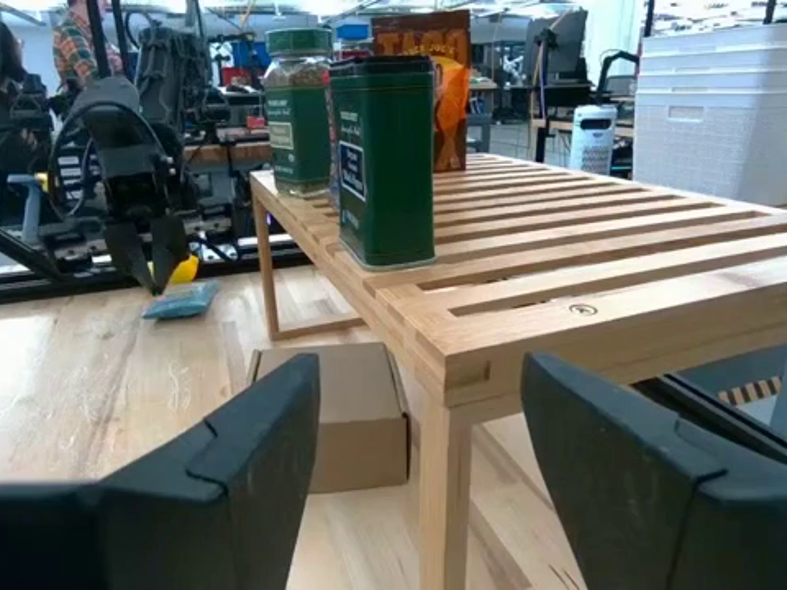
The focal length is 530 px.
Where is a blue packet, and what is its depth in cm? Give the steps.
Position in the image: (184, 304)
Edge pixels: (148, 309), (214, 295)
Apparent span = √((214 - 148)² + (309 - 295)²) = 67 px
Physical span ≈ 7.4 cm
Depth = focal length · physical span / apparent span = 530 · 7.4 / 67 = 58.5 cm
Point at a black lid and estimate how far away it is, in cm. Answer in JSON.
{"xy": [377, 64], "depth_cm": 19.5}
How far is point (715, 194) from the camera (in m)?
1.037
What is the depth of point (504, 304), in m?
0.189
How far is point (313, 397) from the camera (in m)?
0.097
